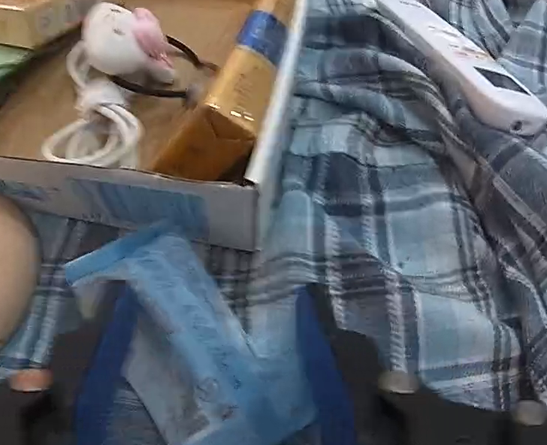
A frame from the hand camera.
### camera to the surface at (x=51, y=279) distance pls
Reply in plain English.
The photo places the surface at (x=51, y=279) at a depth of 158 millimetres.

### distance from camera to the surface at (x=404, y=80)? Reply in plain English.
In camera coordinates, the surface at (x=404, y=80) has a depth of 197 millimetres.

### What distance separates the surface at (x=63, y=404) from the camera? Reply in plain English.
The camera sees the surface at (x=63, y=404) at a depth of 74 millimetres.

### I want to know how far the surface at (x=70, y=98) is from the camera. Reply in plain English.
The surface at (x=70, y=98) has a depth from the camera of 214 millimetres.

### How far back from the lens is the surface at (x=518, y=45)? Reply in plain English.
The photo places the surface at (x=518, y=45) at a depth of 228 millimetres.

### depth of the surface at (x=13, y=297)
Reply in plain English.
By my estimate, the surface at (x=13, y=297) is 140 millimetres from the camera.

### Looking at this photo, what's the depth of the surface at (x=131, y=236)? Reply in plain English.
Measured from the camera, the surface at (x=131, y=236) is 147 millimetres away.

